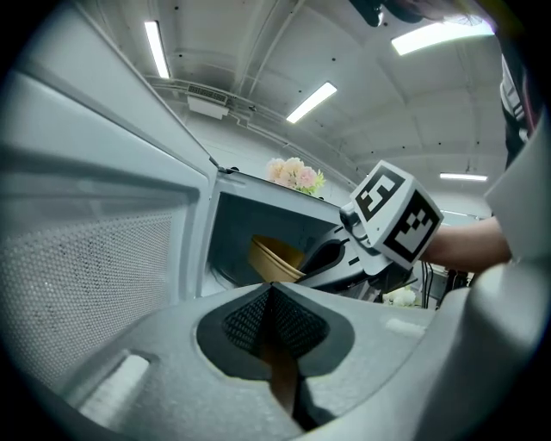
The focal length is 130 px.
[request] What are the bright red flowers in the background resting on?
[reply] The flowers are pale pink and cream, not red.
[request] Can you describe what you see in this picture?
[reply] A gripper's dark textured fingers are in the foreground, with a second gripper bearing a marker cube near a yellowish bowl ahead, pale flowers behind, and a person's arm at the right under a ceiling with strip lights.
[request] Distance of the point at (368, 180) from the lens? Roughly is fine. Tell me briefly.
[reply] In this image, the depth of the point at (368, 180) is roughly 13 centimetres.
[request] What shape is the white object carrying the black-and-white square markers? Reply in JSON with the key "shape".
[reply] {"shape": "cube"}
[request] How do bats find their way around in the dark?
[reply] Many bats use echolocation, making high-pitched calls and listening for the echoes.
